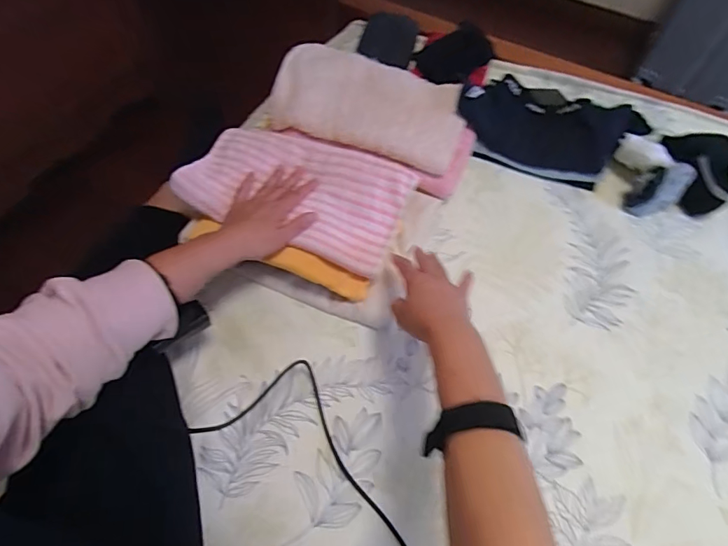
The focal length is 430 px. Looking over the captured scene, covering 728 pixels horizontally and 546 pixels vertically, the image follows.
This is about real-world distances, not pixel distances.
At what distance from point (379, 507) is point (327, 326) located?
0.747ft

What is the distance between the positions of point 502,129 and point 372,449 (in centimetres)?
54.8

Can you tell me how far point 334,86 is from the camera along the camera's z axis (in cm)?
74.7

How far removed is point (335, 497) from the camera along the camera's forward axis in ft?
1.627

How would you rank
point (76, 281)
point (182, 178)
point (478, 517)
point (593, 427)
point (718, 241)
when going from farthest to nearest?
1. point (718, 241)
2. point (182, 178)
3. point (593, 427)
4. point (76, 281)
5. point (478, 517)

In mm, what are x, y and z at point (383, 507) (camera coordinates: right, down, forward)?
(22, 266, 491)

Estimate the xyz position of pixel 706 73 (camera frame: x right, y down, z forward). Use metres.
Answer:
(1.335, -0.776, 1.682)

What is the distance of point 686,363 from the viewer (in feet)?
1.883

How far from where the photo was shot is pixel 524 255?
25.69 inches

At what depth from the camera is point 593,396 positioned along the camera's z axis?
1.794ft

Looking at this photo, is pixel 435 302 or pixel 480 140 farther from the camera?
pixel 480 140

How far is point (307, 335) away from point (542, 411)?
0.316m

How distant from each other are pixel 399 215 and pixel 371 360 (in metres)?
0.199

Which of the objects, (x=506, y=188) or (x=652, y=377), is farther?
(x=506, y=188)

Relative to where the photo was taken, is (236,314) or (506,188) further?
(506,188)

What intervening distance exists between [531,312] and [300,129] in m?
0.457

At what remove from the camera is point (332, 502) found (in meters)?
0.493

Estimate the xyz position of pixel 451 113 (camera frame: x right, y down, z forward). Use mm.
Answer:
(145, -266, 717)

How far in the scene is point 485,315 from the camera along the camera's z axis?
59.7 centimetres

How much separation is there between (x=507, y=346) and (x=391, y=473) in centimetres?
22.4

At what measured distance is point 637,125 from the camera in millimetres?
721

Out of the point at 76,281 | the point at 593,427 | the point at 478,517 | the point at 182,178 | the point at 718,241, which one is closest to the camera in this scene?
the point at 478,517

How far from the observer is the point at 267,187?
0.602 m
